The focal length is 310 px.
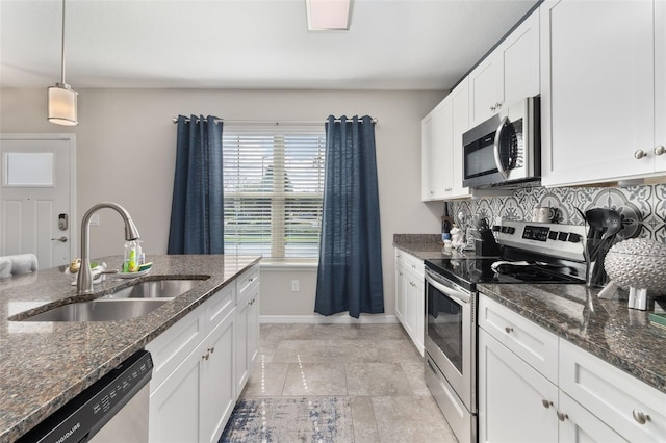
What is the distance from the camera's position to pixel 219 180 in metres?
3.21

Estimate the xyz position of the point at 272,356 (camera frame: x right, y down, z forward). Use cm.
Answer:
(-50, 111, 256)

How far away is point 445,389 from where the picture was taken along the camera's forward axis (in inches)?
68.0

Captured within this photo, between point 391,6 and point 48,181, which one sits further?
point 48,181

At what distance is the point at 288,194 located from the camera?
11.1ft

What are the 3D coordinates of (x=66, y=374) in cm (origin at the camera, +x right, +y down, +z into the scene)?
(-53, 30, 61)

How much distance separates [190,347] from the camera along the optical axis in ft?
3.83

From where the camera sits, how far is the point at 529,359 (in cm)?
107

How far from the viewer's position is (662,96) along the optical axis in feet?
3.14

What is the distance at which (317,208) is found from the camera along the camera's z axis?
11.1 feet

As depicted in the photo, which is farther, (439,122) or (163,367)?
(439,122)

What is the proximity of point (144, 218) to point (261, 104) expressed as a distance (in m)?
1.77

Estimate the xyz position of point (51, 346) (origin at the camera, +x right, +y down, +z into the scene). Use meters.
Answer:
(-0.68, 0.30, 0.74)

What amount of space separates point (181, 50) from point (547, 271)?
9.91 feet

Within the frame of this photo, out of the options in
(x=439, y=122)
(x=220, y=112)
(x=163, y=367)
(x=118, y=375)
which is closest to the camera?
(x=118, y=375)

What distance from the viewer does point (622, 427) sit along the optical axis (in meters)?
0.73

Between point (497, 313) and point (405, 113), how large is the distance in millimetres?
2577

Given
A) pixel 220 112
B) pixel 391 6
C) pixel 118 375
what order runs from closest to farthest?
pixel 118 375
pixel 391 6
pixel 220 112

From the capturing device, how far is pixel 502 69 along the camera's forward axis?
1.83 meters

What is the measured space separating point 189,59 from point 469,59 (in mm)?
2408

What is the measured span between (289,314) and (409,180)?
1.94 metres

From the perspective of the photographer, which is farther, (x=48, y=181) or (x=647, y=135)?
(x=48, y=181)

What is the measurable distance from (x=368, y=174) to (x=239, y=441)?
2448 mm
